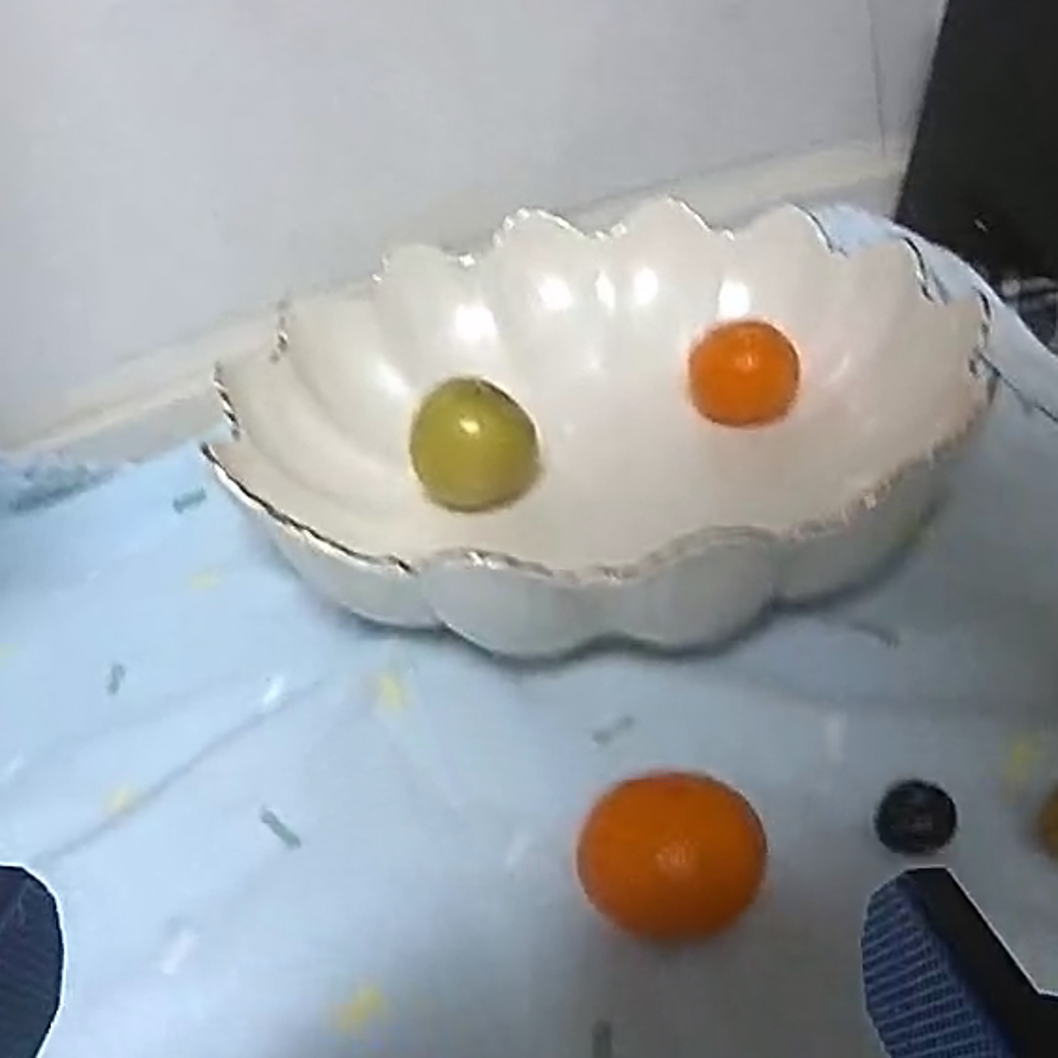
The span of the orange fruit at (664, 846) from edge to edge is 5 centimeters.
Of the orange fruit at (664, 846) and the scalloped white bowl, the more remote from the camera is the scalloped white bowl.
